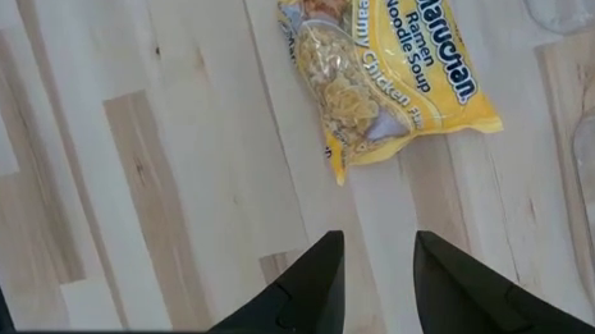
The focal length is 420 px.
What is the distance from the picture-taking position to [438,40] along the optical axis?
27.0 centimetres

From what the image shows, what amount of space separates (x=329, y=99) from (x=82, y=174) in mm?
219

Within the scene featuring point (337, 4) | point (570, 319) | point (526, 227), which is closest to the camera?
point (570, 319)

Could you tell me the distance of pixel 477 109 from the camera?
26.7 centimetres

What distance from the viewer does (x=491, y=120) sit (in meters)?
0.270

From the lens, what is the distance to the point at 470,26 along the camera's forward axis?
0.965 ft

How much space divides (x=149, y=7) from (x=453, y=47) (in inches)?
9.10

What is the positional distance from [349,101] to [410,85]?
4.2 cm

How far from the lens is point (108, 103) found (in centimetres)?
34.7

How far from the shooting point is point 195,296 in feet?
1.157

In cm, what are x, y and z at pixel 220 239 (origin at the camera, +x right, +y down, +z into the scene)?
(-6.1, 6.0, 34.4)

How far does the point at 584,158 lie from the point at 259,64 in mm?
256

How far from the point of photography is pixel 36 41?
0.352m

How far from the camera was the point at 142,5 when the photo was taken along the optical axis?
13.17 inches

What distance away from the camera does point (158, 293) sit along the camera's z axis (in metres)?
0.358

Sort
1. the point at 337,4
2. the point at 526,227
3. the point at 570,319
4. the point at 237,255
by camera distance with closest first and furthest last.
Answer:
the point at 570,319 → the point at 337,4 → the point at 526,227 → the point at 237,255

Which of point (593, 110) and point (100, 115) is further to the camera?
point (100, 115)

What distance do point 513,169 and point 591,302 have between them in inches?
4.91

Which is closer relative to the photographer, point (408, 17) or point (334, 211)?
point (408, 17)

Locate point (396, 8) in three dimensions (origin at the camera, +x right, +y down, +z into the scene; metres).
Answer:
(0.066, -0.106, 0.273)

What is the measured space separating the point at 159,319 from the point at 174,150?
145mm

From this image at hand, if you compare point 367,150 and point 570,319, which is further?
point 367,150

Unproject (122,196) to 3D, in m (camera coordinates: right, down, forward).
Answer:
(-0.142, 0.025, 0.354)
